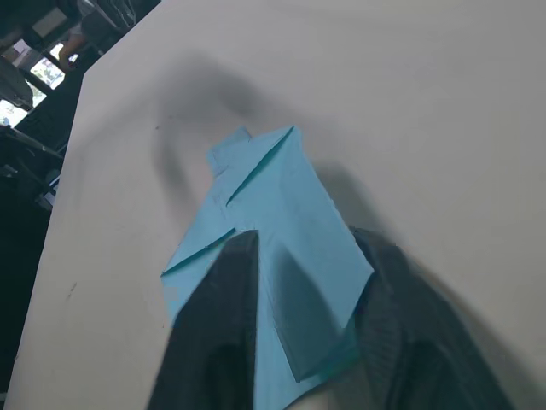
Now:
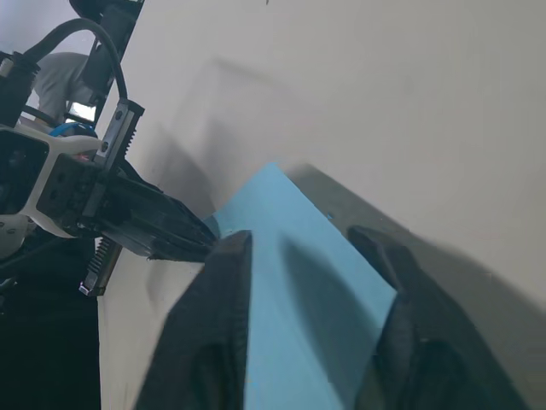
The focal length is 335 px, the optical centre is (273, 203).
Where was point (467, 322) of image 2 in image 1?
on the gripper
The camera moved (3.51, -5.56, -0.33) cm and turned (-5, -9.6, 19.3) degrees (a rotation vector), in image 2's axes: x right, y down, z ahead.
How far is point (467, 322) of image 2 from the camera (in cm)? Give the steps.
Match in image 1: it moves with the camera, so can't triangulate
Depth by eye ≈ 6.3 cm
